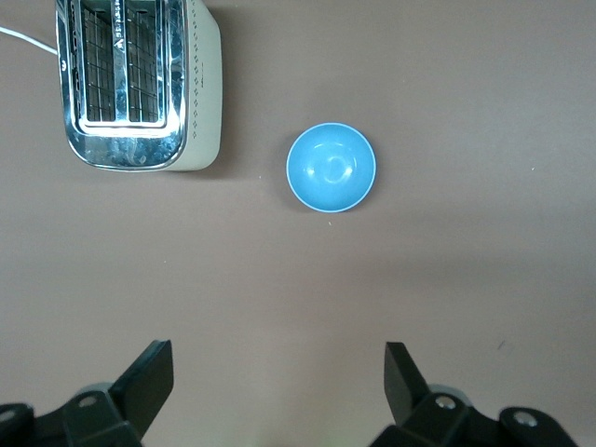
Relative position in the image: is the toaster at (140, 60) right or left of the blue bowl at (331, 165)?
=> Left.
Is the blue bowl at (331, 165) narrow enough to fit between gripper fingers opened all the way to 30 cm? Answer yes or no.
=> Yes.
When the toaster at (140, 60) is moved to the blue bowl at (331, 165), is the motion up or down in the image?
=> Down.
